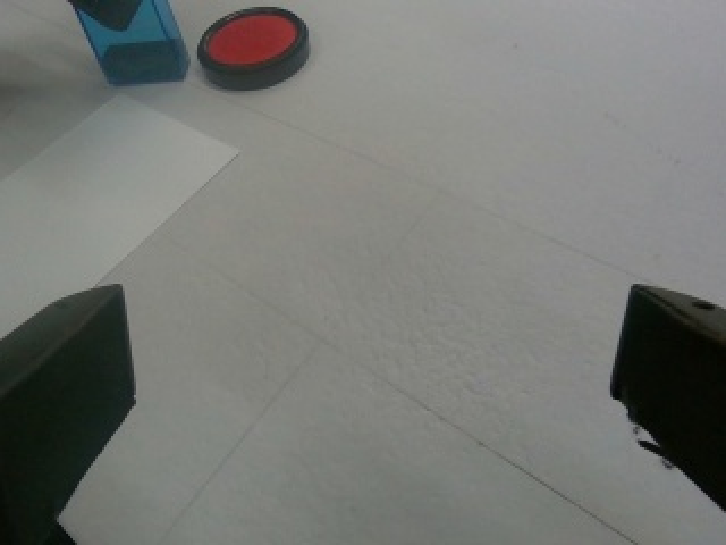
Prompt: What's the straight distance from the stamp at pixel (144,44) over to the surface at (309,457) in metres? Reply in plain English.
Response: My estimate is 0.249 metres.

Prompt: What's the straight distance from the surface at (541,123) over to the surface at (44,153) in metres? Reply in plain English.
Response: My estimate is 0.272 metres.

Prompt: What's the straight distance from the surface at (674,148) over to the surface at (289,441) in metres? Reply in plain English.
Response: My estimate is 0.216 metres.

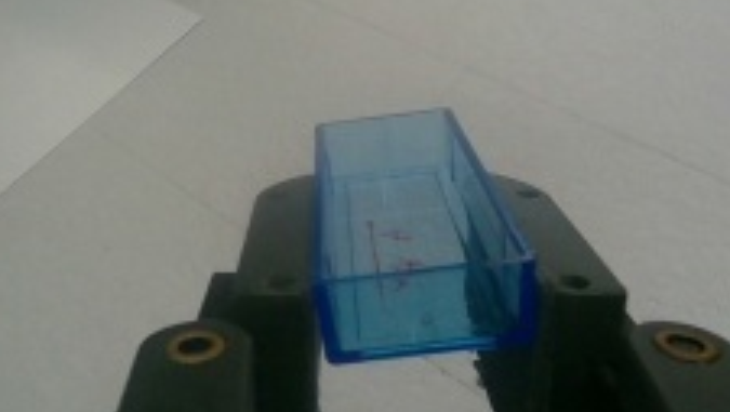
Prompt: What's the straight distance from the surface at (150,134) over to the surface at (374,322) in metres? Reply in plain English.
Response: My estimate is 0.183 metres.

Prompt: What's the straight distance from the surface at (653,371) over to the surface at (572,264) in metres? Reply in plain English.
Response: My estimate is 0.016 metres.

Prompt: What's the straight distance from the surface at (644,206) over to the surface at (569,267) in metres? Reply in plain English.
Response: My estimate is 0.135 metres.

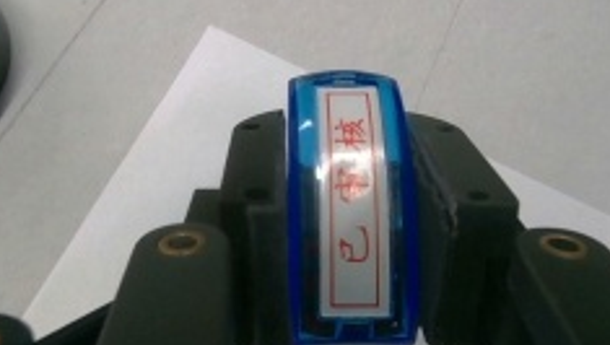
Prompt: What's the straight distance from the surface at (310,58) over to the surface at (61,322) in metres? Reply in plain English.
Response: My estimate is 0.094 metres.

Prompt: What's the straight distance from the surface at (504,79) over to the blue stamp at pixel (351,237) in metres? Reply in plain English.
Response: My estimate is 0.109 metres.

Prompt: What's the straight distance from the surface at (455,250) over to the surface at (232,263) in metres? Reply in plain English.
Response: My estimate is 0.031 metres.

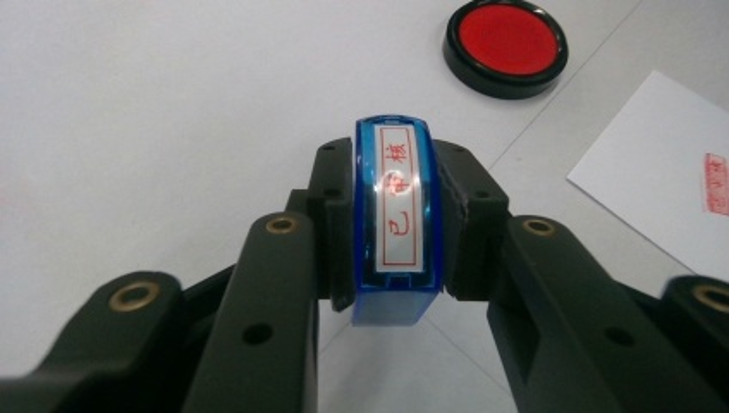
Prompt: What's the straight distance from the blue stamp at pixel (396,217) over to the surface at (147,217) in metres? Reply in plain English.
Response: My estimate is 0.132 metres.

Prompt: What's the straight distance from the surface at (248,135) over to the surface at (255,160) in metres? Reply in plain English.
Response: My estimate is 0.016 metres.

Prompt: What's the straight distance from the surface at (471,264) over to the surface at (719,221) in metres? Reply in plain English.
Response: My estimate is 0.174 metres.

